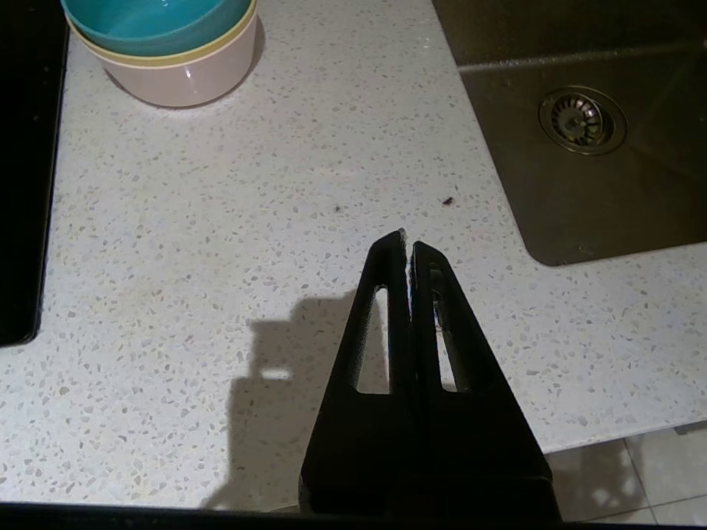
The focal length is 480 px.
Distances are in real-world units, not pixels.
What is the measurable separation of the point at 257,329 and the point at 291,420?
57 mm

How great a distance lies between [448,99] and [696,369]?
24.1 cm

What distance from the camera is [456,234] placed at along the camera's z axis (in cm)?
31.0

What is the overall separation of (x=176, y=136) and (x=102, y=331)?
14.7 cm

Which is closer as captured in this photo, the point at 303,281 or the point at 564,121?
the point at 303,281

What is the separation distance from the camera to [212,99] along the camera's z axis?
35.8 cm

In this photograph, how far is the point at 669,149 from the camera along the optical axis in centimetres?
63.5

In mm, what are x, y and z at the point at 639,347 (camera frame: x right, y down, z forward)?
(168, 48, 277)

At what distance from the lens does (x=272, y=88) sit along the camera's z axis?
14.30 inches

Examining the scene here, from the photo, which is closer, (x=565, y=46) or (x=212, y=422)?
(x=212, y=422)

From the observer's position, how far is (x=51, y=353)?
0.901 feet

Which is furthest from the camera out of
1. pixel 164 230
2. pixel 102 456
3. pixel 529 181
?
pixel 529 181

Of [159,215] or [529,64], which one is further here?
[529,64]

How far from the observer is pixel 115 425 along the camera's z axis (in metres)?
0.26

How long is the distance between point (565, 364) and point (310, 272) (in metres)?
0.16

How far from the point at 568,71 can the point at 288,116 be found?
0.52 metres

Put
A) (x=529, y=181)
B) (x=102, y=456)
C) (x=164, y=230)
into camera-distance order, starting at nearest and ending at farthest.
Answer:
(x=102, y=456) → (x=164, y=230) → (x=529, y=181)

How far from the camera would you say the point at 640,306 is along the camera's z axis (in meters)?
0.29

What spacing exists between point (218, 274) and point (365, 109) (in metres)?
0.16

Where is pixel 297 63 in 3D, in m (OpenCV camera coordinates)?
(-0.043, -0.157, 0.375)

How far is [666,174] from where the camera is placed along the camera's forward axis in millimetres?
618

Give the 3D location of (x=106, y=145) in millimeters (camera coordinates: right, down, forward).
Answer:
(-176, -85, 341)

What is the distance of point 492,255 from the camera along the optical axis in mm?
303
